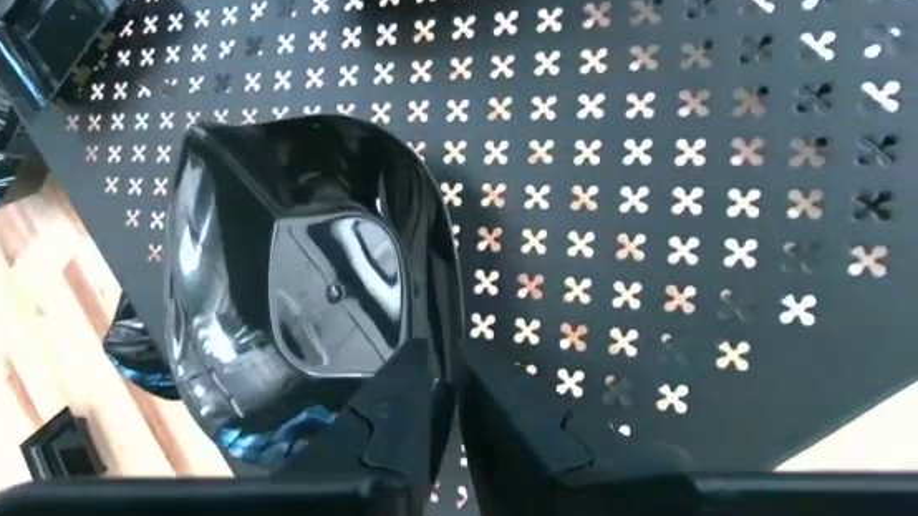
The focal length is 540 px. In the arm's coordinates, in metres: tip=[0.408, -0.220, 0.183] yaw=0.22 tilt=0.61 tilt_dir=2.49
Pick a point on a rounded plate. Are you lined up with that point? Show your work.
Rounded plate: pixel (299, 291)
Spot straight below the gripper: (491, 349)
Offset right in the image ~ -0.058 m
Offset up in the image ~ 0.016 m
Image right, in the arm's axes = (cos(yaw), sin(yaw)) = (cos(0.22), sin(0.22)) = (0.976, 0.218)
Image up, in the arm's axes = (-sin(yaw), cos(yaw)) = (-0.218, 0.976)
Move = offset right * image right + offset up * image up = -0.058 * (0.976, 0.218) + 0.016 * (-0.218, 0.976) = (-0.060, 0.003) m
Target = tip + move = (0.408, -0.220) + (-0.060, 0.003) = (0.348, -0.217) m
Length of the move = sqrt((-0.060)**2 + 0.003**2) = 0.060 m
Lined up (within 0.02 m)? 0.060 >= 0.02, so no
